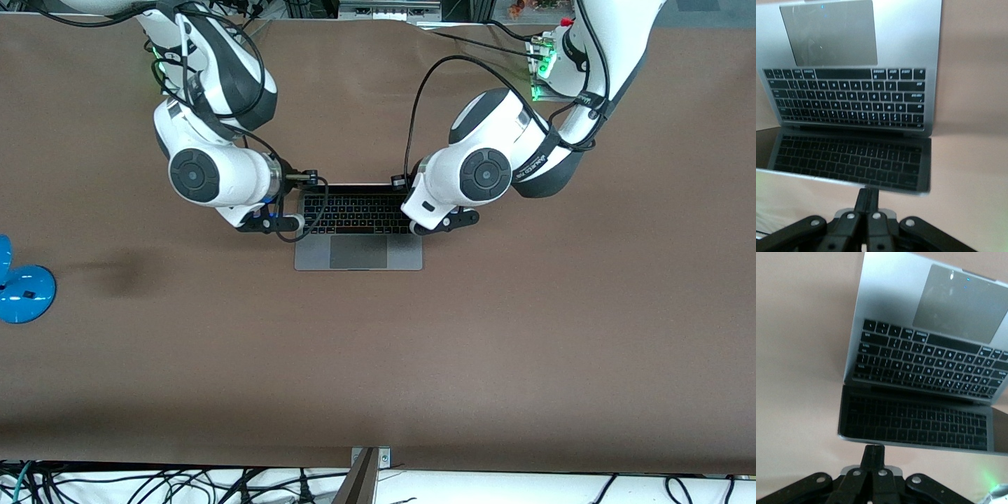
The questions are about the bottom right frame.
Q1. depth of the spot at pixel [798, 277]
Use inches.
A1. approx. 10.2 inches

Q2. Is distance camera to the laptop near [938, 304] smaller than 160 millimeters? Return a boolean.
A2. false

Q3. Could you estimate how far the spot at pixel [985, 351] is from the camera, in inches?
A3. approx. 13.2 inches

